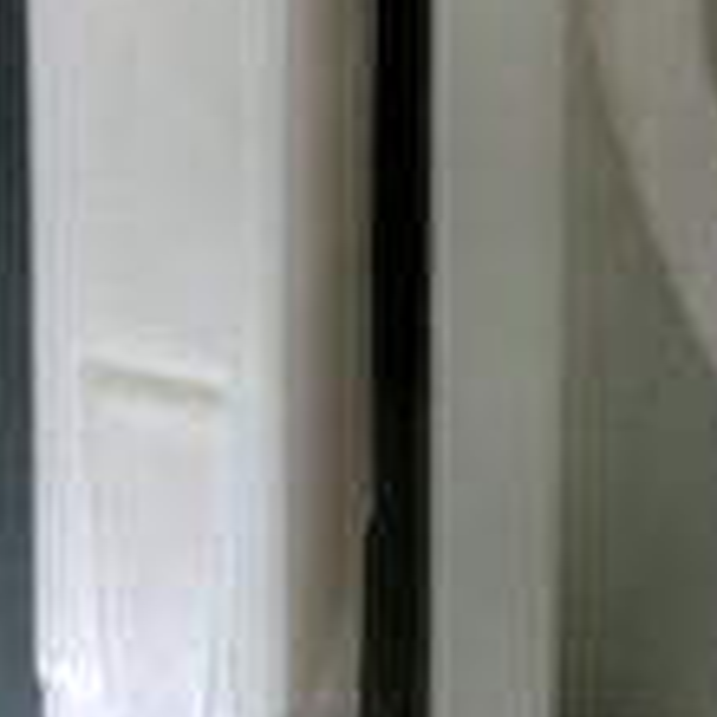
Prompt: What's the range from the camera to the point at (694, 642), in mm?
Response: Around 85mm.

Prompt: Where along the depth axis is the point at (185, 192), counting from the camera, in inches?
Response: It's roughly 3.0in from the lens.

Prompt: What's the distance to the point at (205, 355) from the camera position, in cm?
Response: About 7.9cm.

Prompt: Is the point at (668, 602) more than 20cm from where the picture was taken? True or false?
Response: False.

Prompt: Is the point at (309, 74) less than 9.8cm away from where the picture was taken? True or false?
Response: True.

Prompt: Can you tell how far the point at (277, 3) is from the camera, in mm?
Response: The point at (277, 3) sits about 74mm away.

